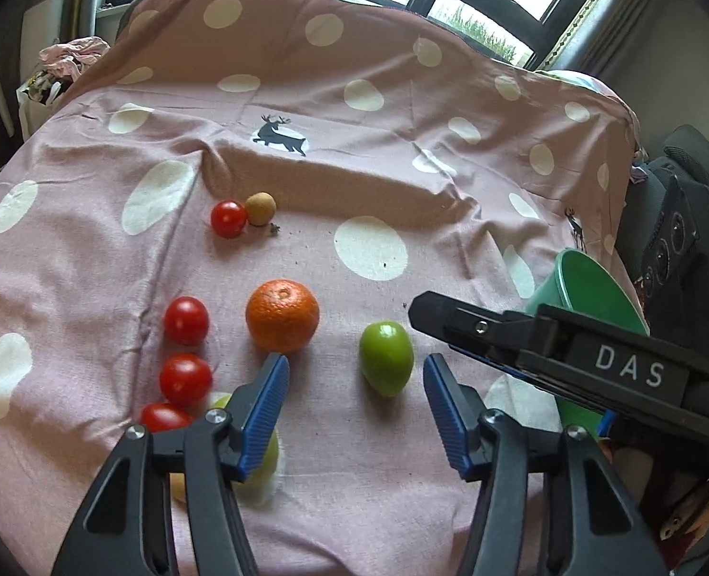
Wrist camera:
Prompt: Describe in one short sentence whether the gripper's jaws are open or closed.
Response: The gripper's jaws are open.

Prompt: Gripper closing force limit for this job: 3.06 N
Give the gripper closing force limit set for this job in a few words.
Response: 3.06 N

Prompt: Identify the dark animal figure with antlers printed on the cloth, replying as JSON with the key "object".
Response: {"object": "deer"}

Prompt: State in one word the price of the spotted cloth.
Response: Unknown

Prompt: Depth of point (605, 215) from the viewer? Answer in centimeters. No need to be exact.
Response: Somewhere near 49 cm.

